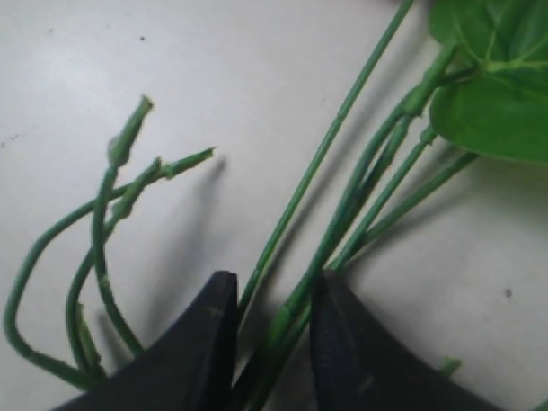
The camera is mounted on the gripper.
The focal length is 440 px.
<question>the depth at the point at 274,75? Use inches. Tell me briefly.</question>
<answer>Roughly 6 inches from the viewpoint.</answer>
<question>the depth at the point at 304,244? Use inches. Tell me briefly.</question>
<answer>Roughly 6 inches from the viewpoint.</answer>
<question>the depth at the point at 411,144? Use inches. Tell me briefly.</question>
<answer>Roughly 6 inches from the viewpoint.</answer>
